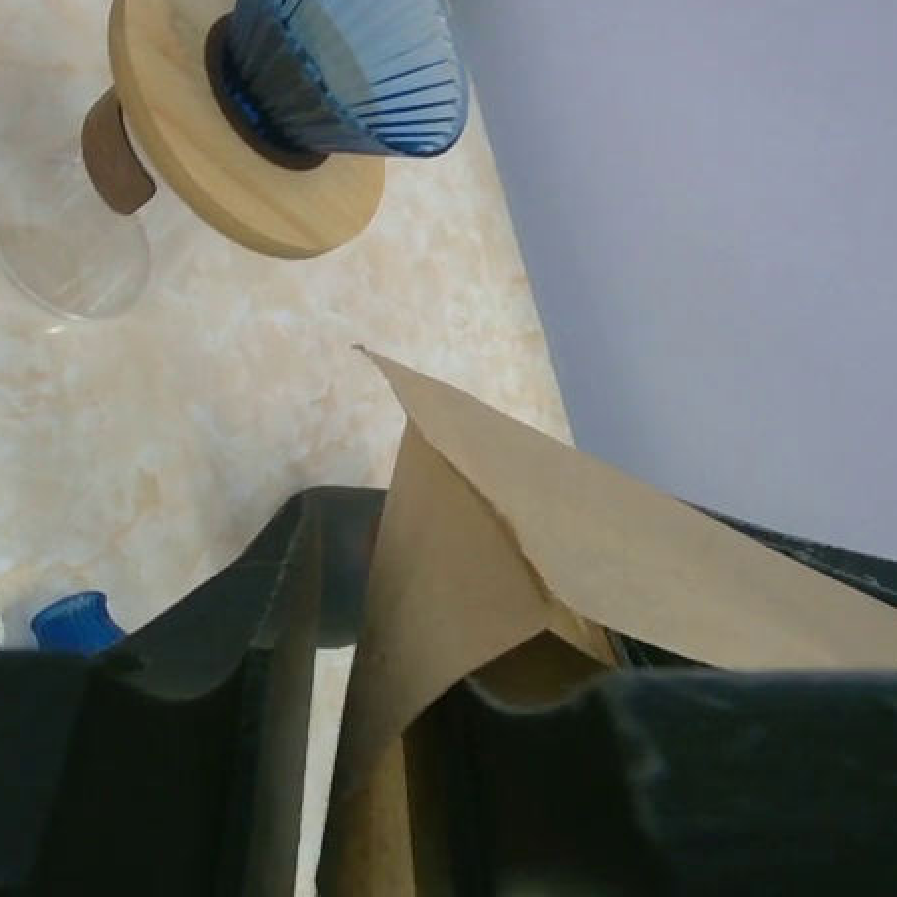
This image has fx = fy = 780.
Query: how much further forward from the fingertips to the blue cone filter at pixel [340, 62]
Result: approx. 213 mm
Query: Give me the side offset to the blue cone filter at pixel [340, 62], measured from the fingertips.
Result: left by 6 mm
